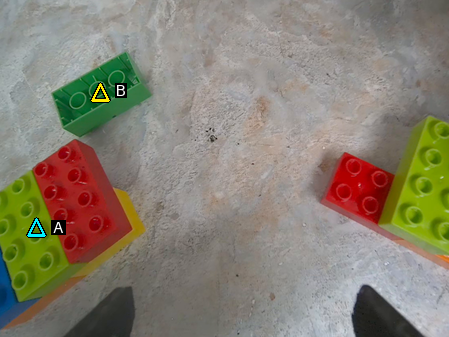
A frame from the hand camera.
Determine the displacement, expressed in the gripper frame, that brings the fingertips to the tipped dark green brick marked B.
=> left: 10.9 centimeters, then up: 2.7 centimeters, then forward: 13.7 centimeters
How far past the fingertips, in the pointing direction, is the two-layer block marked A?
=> 5.2 centimeters
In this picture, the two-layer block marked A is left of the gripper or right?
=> left
